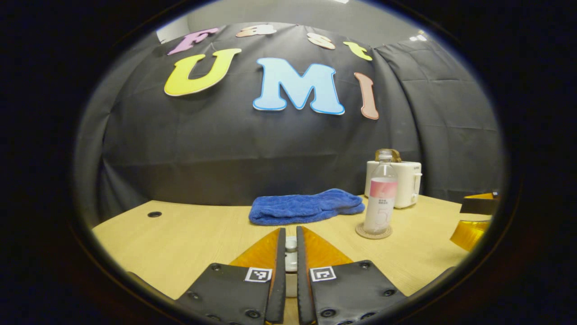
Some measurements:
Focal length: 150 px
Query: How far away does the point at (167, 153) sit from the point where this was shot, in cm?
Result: about 40.7 cm
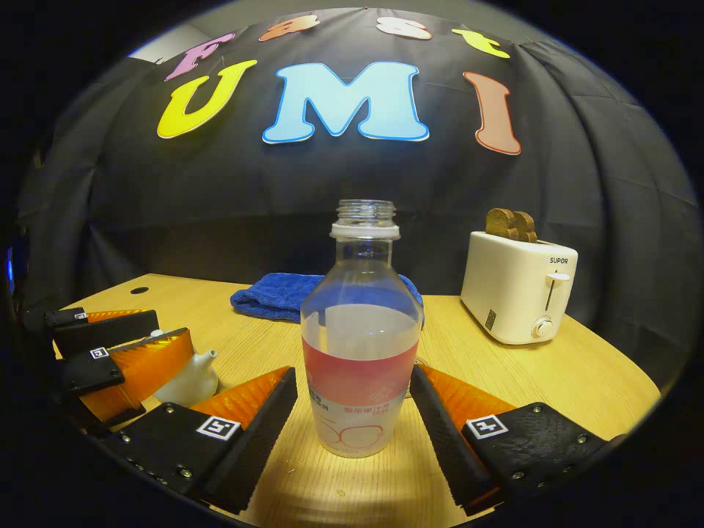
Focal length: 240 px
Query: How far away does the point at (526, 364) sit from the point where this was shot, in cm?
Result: about 21.5 cm
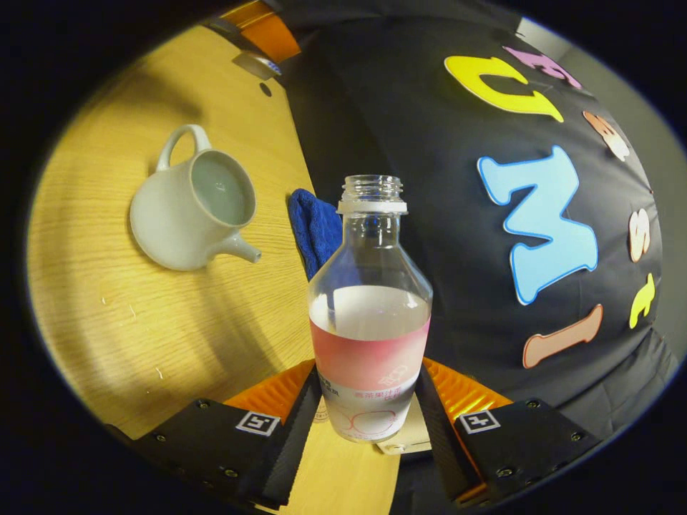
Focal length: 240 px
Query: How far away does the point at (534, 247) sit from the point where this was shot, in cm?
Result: about 35.4 cm
